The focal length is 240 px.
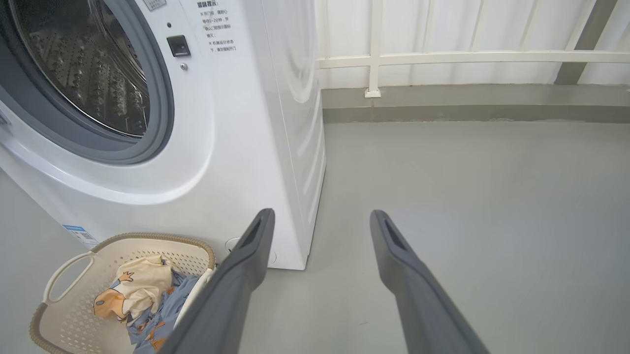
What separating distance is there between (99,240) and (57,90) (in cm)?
34.0

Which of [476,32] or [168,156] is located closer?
[168,156]

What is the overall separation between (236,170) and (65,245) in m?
0.706

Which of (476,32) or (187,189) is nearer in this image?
(187,189)

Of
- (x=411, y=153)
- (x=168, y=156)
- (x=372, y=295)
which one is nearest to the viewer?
(x=168, y=156)

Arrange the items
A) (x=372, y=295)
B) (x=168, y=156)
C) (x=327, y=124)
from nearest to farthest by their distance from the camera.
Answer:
(x=168, y=156) < (x=372, y=295) < (x=327, y=124)

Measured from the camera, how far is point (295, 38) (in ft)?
1.292

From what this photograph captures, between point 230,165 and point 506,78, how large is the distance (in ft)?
4.264

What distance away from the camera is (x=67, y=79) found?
1.567ft

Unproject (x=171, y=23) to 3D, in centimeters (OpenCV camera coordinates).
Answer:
(-15.0, -16.1, 25.4)

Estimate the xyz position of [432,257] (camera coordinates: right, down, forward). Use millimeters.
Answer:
(258, 178, 525)

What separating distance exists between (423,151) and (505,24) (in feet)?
1.968

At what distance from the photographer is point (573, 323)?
1.276 ft

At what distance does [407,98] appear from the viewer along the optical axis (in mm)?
1052

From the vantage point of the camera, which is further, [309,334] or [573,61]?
[573,61]

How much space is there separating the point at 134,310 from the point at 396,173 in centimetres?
71.8

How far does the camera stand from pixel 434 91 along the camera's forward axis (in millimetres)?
1083

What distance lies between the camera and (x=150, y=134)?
13.89 inches

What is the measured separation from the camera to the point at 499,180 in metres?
0.693

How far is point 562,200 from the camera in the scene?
604 millimetres

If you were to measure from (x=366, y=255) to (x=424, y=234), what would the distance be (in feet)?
0.493

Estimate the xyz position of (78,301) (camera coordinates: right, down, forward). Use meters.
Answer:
(-0.432, 0.233, 0.431)

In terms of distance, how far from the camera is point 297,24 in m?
0.401
